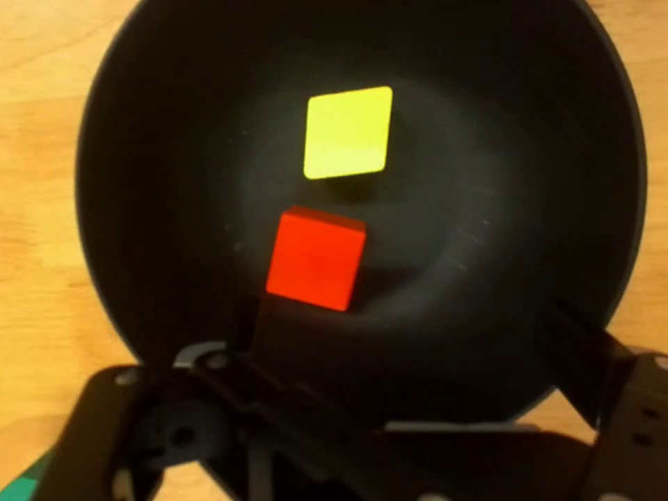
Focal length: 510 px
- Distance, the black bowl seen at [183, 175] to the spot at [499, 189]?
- approximately 122 millimetres
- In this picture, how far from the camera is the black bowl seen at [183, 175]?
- approximately 198 millimetres
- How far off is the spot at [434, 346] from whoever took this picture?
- approximately 201 millimetres
